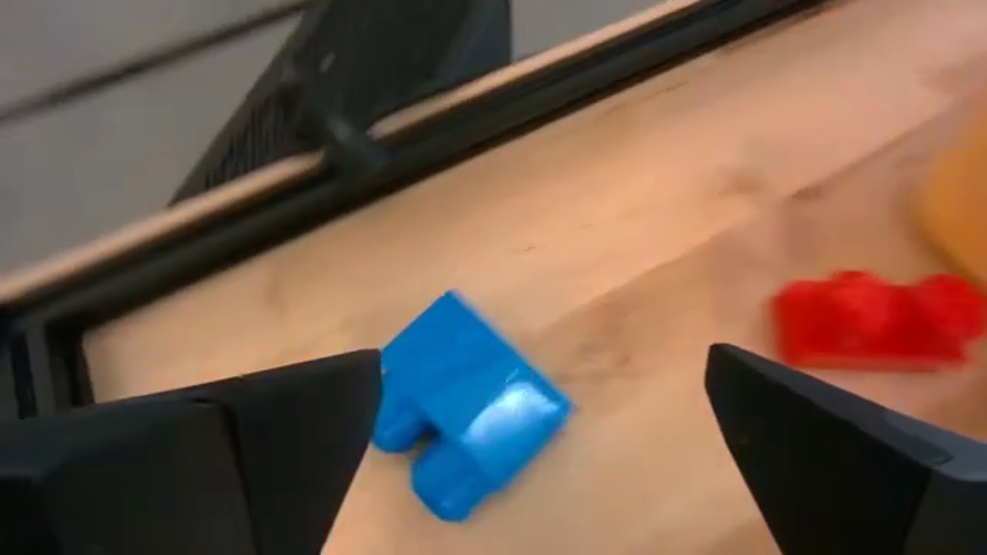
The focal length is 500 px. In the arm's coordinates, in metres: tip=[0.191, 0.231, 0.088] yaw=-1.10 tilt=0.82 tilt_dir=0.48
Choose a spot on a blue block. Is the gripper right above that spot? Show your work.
Blue block: at (461, 404)
Spot straight below the gripper: (530, 425)
Gap right in the image ≈ -0.024 m
Gap up in the image ≈ 0.006 m
Image right, in the arm's axes = (cos(yaw), sin(yaw)) = (cos(-1.10), sin(-1.10)) = (0.454, -0.891)
Image up, in the arm's axes = (-sin(yaw), cos(yaw)) = (0.891, 0.454)
Move = gap right × image right + gap up × image up = -0.024 × (0.454, -0.891) + 0.006 × (0.891, 0.454) = (-0.006, 0.024) m
Goal = tip + move = (0.191, 0.231) + (-0.006, 0.024) = (0.185, 0.255) m
Distance to move = √((-0.006)² + 0.024²) = 0.025 m
Lined up (within 0.02 m)? 0.025 ≥ 0.02, so no
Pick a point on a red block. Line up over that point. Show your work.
Red block: at (872, 321)
Spot straight below the gripper: (530, 425)
Gap right in the image ≈ 0.124 m
Gap up in the image ≈ 0.036 m
Image right, in the arm's axes = (cos(yaw), sin(yaw)) = (cos(-1.10), sin(-1.10)) = (0.454, -0.891)
Image up, in the arm's axes = (-sin(yaw), cos(yaw)) = (0.891, 0.454)
Move = gap right × image right + gap up × image up = 0.124 × (0.454, -0.891) + 0.036 × (0.891, 0.454) = (0.088, -0.094) m
Goal = tip + move = (0.191, 0.231) + (0.088, -0.094) = (0.279, 0.137) m
Distance to move = √(0.088² + (-0.094)²) = 0.129 m
Lined up already (within 0.02 m)? 0.129 ≥ 0.02, so no
